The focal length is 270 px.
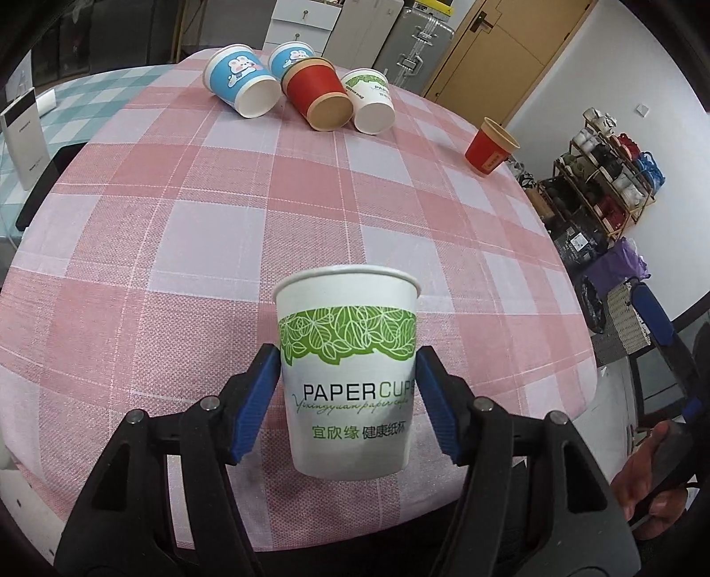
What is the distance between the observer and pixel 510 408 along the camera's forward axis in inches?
8.18

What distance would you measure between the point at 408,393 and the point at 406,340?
0.074ft

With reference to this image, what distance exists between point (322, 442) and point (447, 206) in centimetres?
32.0

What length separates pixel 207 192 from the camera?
8.18 inches

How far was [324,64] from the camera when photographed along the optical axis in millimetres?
284

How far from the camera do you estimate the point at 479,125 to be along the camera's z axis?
2.432 m

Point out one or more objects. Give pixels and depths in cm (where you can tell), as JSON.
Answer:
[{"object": "pink checked table", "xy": [222, 230], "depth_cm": 19.5}, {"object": "white paper cup", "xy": [349, 368], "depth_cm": 9.5}, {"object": "shoe rack", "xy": [608, 177]}, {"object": "power bank", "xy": [21, 137]}, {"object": "red cup", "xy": [490, 146], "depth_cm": 38.4}]

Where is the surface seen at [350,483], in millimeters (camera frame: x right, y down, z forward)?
(2, 128, 137)

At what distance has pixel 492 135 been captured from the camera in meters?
0.364

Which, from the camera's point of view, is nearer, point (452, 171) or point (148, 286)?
point (148, 286)

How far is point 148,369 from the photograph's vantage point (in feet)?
0.420

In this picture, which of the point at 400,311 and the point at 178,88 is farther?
the point at 178,88

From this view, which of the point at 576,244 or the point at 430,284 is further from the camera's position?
the point at 576,244

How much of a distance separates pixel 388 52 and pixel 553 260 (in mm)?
1618

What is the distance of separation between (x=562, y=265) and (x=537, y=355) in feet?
0.923

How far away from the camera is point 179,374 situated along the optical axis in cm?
13.5

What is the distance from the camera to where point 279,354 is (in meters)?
0.115

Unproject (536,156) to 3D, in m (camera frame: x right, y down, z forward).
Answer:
(1.987, -1.305, 2.161)
